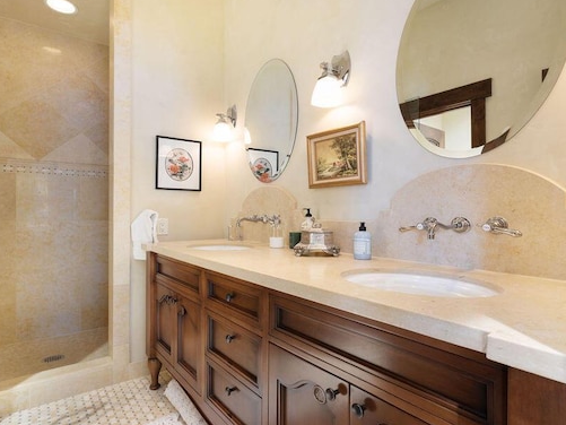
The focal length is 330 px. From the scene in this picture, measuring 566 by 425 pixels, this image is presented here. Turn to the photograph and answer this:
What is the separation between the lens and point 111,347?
202 cm

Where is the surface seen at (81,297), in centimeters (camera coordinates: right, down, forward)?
(-169, 72, 277)

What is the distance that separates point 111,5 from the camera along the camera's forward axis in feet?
6.86

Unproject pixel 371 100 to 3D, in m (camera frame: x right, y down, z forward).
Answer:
(0.39, -0.49, 1.44)

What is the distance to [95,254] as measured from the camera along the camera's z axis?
2838mm

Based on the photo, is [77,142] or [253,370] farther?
[77,142]

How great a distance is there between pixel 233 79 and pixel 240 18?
41cm

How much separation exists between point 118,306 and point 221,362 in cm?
110

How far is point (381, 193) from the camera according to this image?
139cm

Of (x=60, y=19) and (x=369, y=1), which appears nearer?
(x=369, y=1)

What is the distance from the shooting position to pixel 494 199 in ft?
3.41

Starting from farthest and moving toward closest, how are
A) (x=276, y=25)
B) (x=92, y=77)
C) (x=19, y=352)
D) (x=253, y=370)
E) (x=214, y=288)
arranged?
1. (x=92, y=77)
2. (x=19, y=352)
3. (x=276, y=25)
4. (x=214, y=288)
5. (x=253, y=370)

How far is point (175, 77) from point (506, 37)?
6.34ft

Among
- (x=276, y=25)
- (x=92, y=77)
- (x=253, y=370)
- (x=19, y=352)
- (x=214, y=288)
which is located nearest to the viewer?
(x=253, y=370)

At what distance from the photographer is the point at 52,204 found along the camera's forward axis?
266 centimetres

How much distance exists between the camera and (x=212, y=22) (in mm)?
2448

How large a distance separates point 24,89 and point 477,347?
3294 millimetres

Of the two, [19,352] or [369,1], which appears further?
[19,352]

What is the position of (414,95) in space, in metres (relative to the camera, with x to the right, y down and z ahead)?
(0.51, -0.46, 1.28)

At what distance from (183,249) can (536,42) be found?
5.28ft

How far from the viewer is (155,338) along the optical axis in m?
1.91

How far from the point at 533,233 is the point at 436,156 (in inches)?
15.8

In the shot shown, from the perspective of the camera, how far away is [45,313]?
263cm
